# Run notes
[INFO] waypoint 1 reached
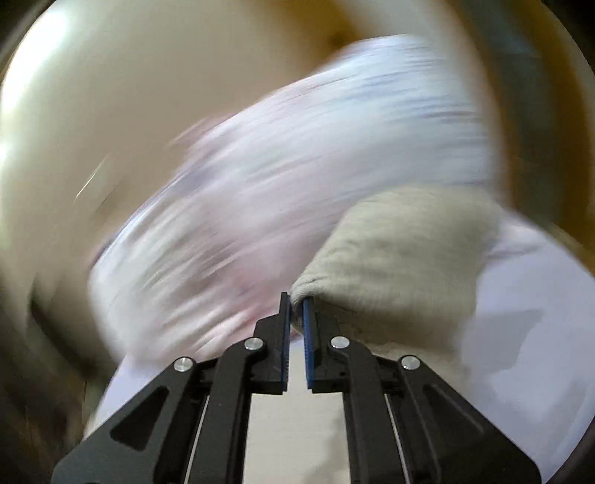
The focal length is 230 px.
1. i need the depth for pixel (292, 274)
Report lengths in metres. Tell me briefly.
0.312 m.
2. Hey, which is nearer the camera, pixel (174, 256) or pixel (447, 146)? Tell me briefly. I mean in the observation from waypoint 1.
Closer: pixel (447, 146)
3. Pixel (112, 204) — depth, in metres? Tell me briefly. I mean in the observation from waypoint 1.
The depth is 0.463 m.
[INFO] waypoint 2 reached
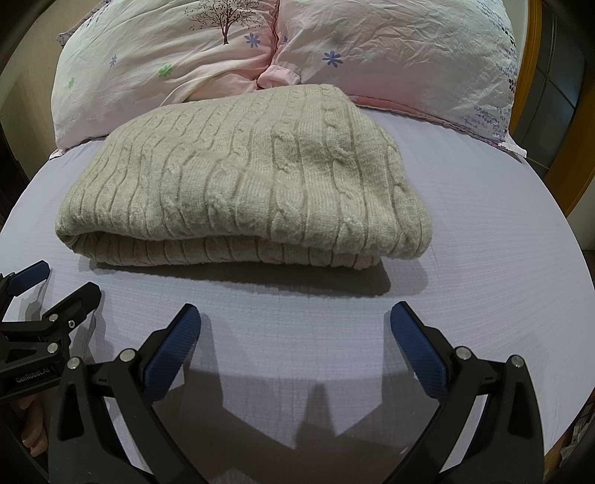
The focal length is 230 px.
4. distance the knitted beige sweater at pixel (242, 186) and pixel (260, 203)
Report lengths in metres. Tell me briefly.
The distance is about 0.013 m.
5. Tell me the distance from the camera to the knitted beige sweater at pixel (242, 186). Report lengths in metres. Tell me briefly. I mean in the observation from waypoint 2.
Roughly 0.102 m.
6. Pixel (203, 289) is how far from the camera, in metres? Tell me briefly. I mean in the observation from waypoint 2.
I'd say 0.129 m.
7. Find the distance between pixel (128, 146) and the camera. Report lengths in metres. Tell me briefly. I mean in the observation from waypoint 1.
Around 0.403 m.
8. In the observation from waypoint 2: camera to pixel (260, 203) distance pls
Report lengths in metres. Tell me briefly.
About 0.099 m.
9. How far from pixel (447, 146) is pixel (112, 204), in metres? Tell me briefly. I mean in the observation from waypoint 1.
Straight line: 0.713 m.
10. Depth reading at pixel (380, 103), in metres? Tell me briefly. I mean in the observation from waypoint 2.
0.261 m from the camera.
